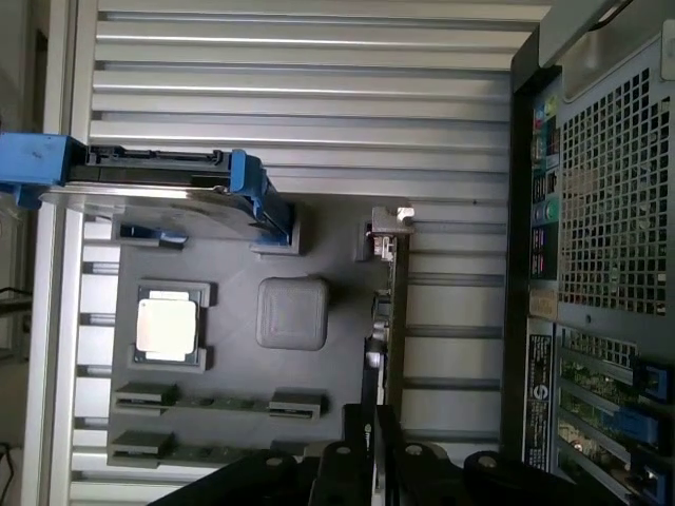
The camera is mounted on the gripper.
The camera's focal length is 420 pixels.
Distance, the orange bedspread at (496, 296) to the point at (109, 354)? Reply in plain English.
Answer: I'd need a view that shows the orange bedspread, and this one doesn't.
So how far away from us is the processor chip in this picture? Reply in plain English.
Answer: Somewhere near 296 mm.
